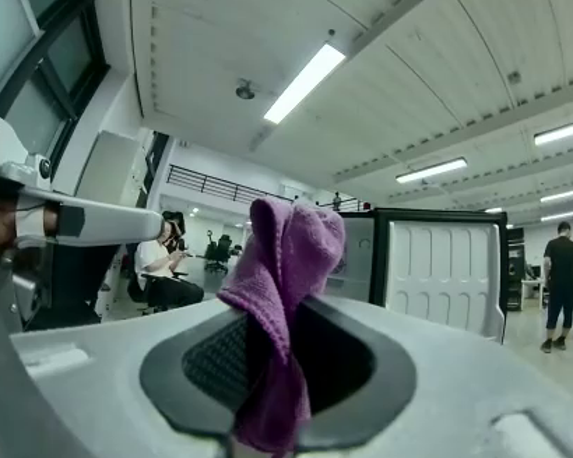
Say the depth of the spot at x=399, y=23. The spot at x=399, y=23 sits about 0.9 m away.
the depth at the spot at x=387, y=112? Its depth is about 2.1 m.
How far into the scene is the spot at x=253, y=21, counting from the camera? Maybe 1.2 m.
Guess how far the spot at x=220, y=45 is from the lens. Depth: 1.5 m.
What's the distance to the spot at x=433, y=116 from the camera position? Approximately 2.0 m.
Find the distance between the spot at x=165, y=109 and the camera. I'd estimate 2.6 m.
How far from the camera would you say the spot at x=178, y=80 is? Around 2.0 m.
